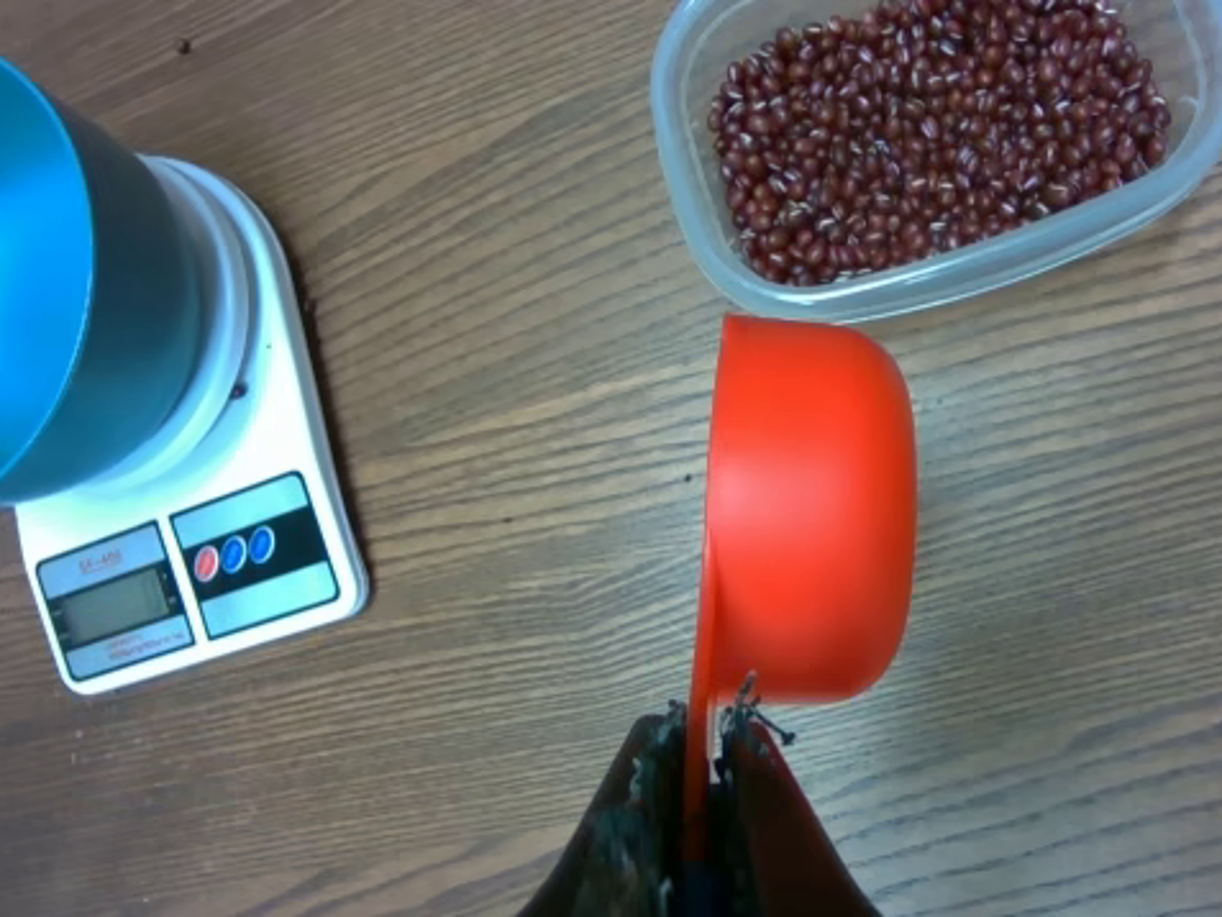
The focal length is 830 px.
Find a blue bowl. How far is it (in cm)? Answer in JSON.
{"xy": [52, 259], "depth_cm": 34.3}
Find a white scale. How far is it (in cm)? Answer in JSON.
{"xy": [190, 554], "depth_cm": 34.5}
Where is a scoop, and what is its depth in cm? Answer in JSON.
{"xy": [810, 475], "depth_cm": 10.0}
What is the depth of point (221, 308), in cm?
32.3
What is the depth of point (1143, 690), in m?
0.279
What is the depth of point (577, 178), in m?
0.338
